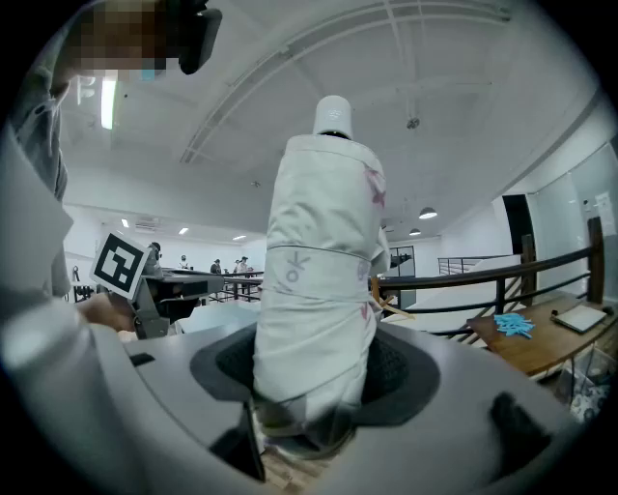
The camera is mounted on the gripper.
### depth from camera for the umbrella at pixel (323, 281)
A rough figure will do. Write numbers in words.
seven centimetres

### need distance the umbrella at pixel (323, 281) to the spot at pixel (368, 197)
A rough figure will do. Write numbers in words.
six centimetres

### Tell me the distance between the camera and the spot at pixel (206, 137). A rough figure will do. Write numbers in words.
one hundred ninety-five centimetres

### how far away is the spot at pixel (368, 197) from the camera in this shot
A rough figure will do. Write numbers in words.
eight centimetres

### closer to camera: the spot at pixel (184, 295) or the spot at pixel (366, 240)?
the spot at pixel (366, 240)

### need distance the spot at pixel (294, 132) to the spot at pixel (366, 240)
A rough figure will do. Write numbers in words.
three hundred seventeen centimetres

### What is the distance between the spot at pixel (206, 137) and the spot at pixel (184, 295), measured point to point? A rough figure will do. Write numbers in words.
three hundred twenty-four centimetres

